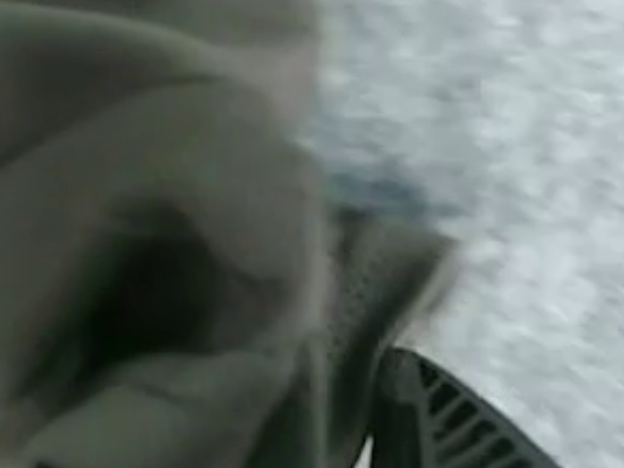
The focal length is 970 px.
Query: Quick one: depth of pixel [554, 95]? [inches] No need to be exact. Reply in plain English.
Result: The distance from the camera to pixel [554, 95] is 7 in.
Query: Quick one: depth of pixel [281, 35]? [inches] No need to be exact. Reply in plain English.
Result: The distance from the camera to pixel [281, 35] is 6 in.
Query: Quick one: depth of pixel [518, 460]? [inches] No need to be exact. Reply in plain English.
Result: The distance from the camera to pixel [518, 460] is 4 in.
